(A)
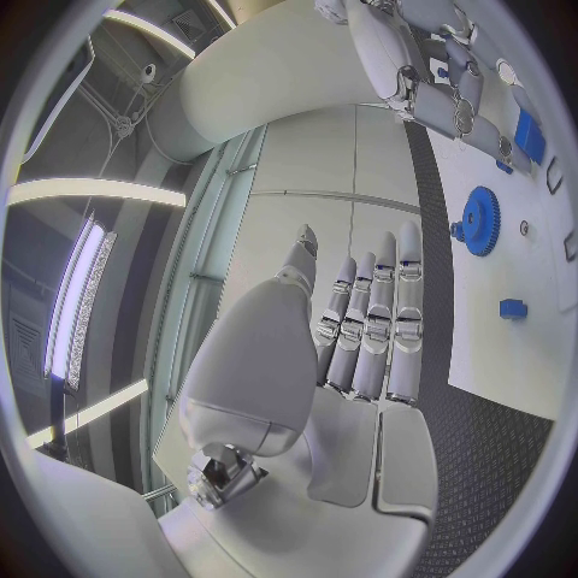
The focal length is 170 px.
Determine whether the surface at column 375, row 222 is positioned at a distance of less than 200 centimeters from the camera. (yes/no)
Yes

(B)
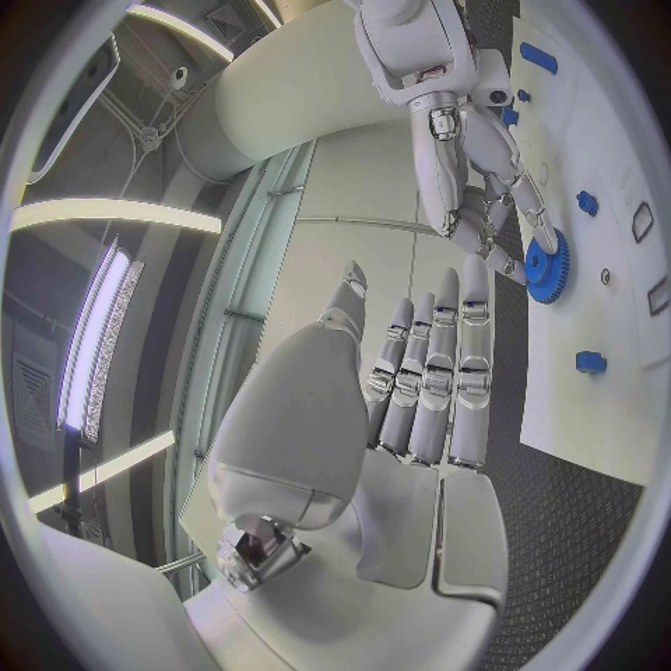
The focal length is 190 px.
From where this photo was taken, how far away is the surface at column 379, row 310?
Approximately 98.4 centimeters

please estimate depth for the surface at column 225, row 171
Approximately 154.7 centimeters

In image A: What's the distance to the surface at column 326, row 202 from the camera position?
Approximately 104.2 centimeters

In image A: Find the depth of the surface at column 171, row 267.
Approximately 152.0 centimeters

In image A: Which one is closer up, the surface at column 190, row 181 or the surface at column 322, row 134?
The surface at column 322, row 134

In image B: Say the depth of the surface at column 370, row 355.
Approximately 96.3 centimeters

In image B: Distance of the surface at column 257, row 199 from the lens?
Approximately 189.5 centimeters

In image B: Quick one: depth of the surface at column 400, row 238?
Approximately 100.0 centimeters

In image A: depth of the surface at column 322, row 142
Approximately 113.7 centimeters

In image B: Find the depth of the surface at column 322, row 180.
Approximately 128.1 centimeters

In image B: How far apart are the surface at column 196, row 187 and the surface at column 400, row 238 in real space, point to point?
Approximately 226.1 centimeters

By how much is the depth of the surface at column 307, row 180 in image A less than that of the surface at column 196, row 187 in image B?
43.1 centimeters

